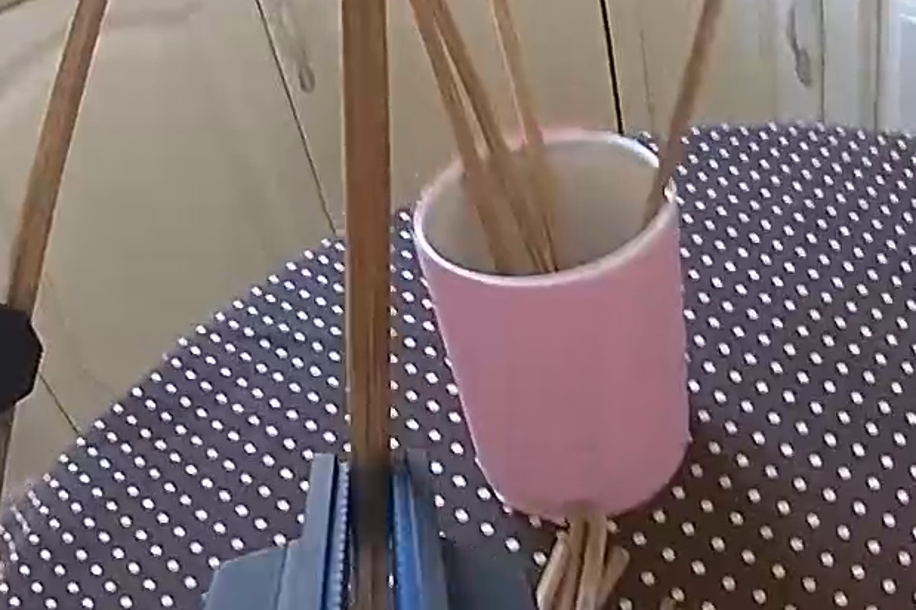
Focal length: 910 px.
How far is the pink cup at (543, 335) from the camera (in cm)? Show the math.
True size: about 7.4 cm
Edges: (450, 363), (683, 294)
Size in the image = sqrt((683 - 450)^2 + (363 - 294)^2) = 243 px
Distance = focal length * true size / size in the image = 910 * 7.4 / 243 = 27.7 cm
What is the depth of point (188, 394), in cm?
40.1
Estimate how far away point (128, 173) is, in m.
1.012
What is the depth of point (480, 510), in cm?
31.4
